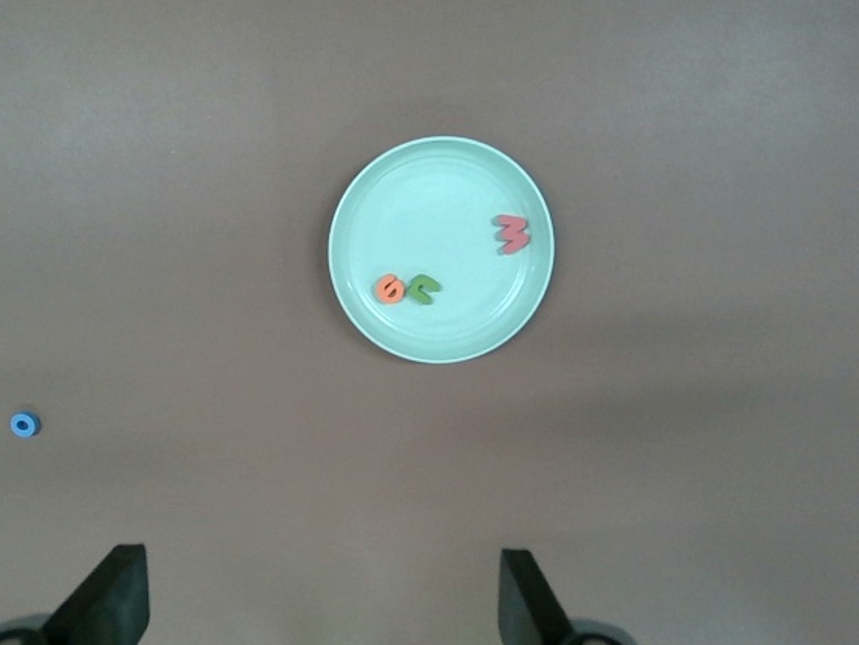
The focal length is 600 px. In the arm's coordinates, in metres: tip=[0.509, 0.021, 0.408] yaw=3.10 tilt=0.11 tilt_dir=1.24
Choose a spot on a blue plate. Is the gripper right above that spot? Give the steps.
Blue plate: at (421, 209)
Going straight down, the gripper lands at: (365, 314)
Gap right in the picture ≈ 0.051 m
Gap up in the picture ≈ 0.094 m
Picture right, in the arm's axes = (cos(yaw), sin(yaw)) = (cos(3.10), sin(3.10)) = (-0.999, 0.042)
Picture up, in the arm's axes = (-sin(yaw), cos(yaw)) = (-0.042, -0.999)
Move = gap right * picture right + gap up * picture up = 0.051 * (-0.999, 0.042) + 0.094 * (-0.042, -0.999) = (-0.055, -0.092) m
Target = tip + move = (0.509, 0.021) + (-0.055, -0.092) = (0.454, -0.071) m
Length of the move = sqrt((-0.055)^2 + (-0.092)^2) = 0.107 m
Lined up (within 0.02 m)? 0.107 >= 0.02, so no
